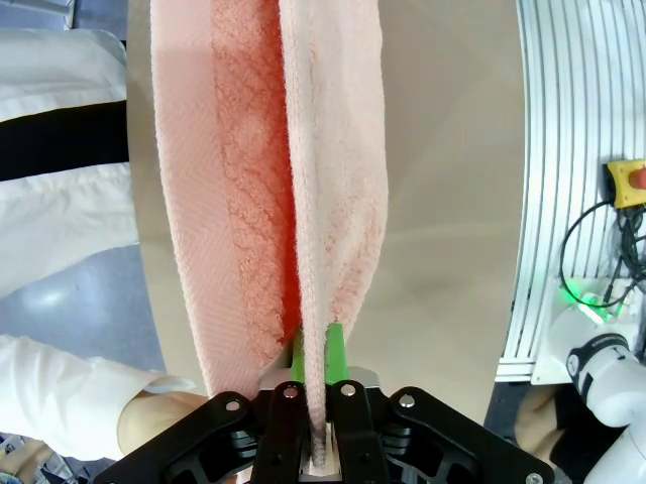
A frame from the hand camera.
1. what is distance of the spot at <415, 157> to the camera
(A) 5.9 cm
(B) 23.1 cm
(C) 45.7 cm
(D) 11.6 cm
(C)
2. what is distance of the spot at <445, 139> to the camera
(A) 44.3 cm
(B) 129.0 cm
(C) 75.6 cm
(A)
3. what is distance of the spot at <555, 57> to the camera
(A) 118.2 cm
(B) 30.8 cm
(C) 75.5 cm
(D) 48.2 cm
(D)
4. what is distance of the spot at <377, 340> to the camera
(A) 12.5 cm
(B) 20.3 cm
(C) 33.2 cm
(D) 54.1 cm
(D)
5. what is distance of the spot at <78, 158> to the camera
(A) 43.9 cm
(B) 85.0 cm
(A)
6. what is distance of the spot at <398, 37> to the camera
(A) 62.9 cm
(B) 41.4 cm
(B)
